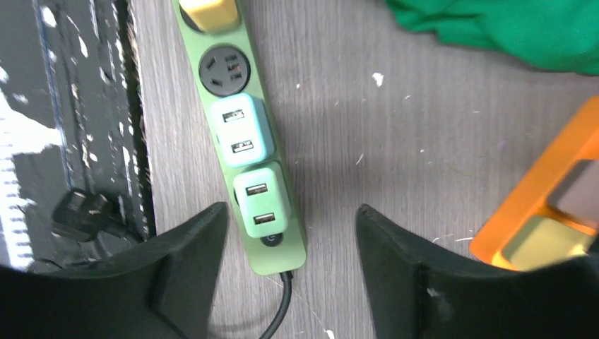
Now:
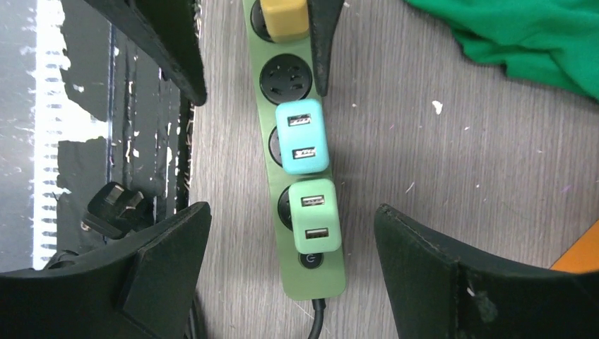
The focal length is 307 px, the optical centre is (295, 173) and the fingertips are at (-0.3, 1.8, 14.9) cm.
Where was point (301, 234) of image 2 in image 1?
[250, 221]
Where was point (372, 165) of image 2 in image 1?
[322, 142]
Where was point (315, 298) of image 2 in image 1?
[282, 271]
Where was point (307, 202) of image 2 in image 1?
[252, 191]
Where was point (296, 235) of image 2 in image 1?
[246, 222]
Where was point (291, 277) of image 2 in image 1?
[256, 256]
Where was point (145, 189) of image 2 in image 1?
[109, 190]
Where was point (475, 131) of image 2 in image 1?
[415, 98]
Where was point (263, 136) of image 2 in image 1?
[211, 128]
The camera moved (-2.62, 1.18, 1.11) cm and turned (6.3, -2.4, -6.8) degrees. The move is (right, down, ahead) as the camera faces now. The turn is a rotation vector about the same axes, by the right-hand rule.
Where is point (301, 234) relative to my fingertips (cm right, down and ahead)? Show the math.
Same point in image 1: (250, 221)
Lens distortion: small
With the camera's turn undone = (250, 221) rotated by (-6.3, 2.4, 6.8) degrees = (255, 251)
Shift in x = 255 - 301 = -46 px
Pixels from centre = 255 - 295 = -40 px
Depth = (focal length * move right - pixels from centre * move ahead) / shift = (307 * (-2.62) - (-40) * 1.11) / (-46) = (-804.34 - (-44.4)) / (-46) = -759.94 / (-46) = 16.5 cm
Right of the camera = (x - centre x) * depth / focal length = (301 - 295) * 16.5 / 307 = 0.3 cm
Down from the camera = (y - centre y) * depth / focal length = (234 - 173) * 16.5 / 307 = 3.3 cm
From the fingertips = (right, down, depth) - fingertips = (0.3, 3.3, 16.5) - (-0.3, 1.8, 14.9) = (0.6, 1.5, 1.6) cm
Between the fingers? no
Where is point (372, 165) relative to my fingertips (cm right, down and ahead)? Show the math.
Same point in image 1: (322, 142)
Lens distortion: small
With the camera's turn undone = (322, 142) rotated by (-6.3, 2.4, 6.8) degrees = (336, 180)
Shift in x = 336 - 372 = -36 px
Pixels from centre = 336 - 295 = 41 px
Depth = (focal length * move right - pixels from centre * move ahead) / shift = (307 * (-2.62) - 41 * 1.11) / (-36) = (-804.34 - 45.51) / (-36) = -849.85 / (-36) = 23.6 cm
Right of the camera = (x - centre x) * depth / focal length = (372 - 295) * 23.6 / 307 = 5.9 cm
Down from the camera = (y - centre y) * depth / focal length = (165 - 173) * 23.6 / 307 = -0.6 cm
From the fingertips = (right, down, depth) - fingertips = (5.9, -0.6, 23.6) - (-0.3, 1.8, 14.9) = (6.2, -2.4, 8.7) cm
Between the fingers? no
